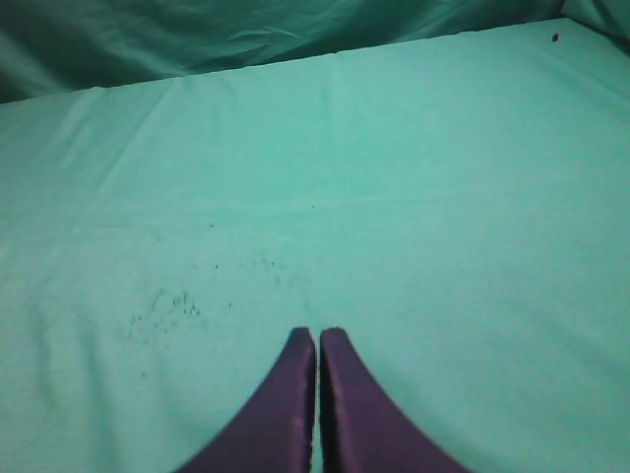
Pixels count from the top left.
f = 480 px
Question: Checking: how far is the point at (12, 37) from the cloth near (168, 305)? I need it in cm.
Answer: 59.8 centimetres

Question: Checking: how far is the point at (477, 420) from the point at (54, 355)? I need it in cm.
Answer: 26.3 centimetres

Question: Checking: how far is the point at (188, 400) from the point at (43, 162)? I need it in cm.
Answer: 40.8 centimetres

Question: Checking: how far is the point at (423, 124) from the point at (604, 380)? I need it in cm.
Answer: 28.7 centimetres

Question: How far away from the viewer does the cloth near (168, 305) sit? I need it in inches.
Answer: 13.2 inches

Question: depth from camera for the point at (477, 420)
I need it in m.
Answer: 0.235 metres

